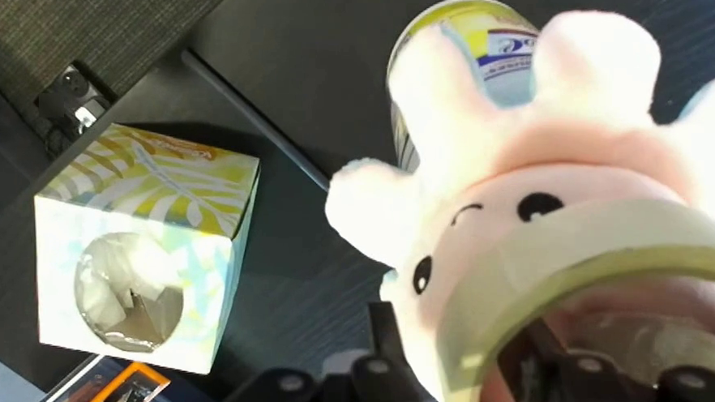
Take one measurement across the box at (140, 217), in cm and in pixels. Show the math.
Actual span ≈ 16.3 cm
Opposite edges: (113, 355), (157, 134)
Span in pixels = sqrt((157 - 113)^2 + (355 - 134)^2) = 225 px
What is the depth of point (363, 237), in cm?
24.6
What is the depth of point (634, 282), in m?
0.15
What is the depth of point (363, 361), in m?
0.13
